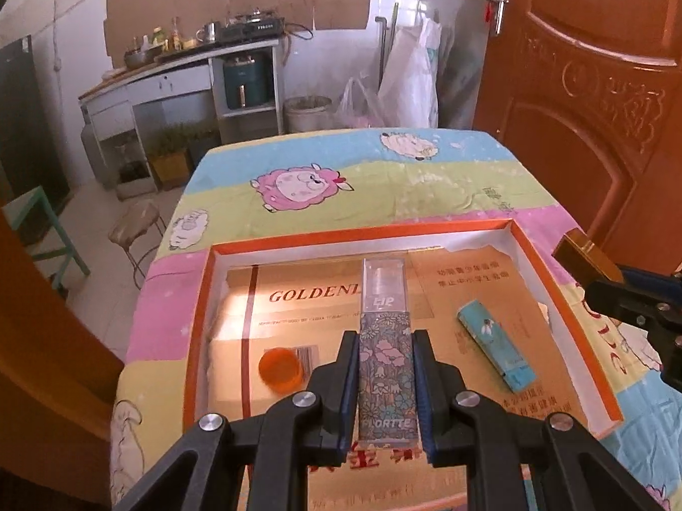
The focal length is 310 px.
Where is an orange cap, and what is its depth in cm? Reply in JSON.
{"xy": [279, 365], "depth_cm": 19.3}
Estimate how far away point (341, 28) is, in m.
1.495
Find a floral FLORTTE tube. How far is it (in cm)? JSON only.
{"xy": [388, 422], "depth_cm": 9.1}
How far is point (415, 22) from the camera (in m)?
1.567
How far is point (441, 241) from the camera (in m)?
0.302
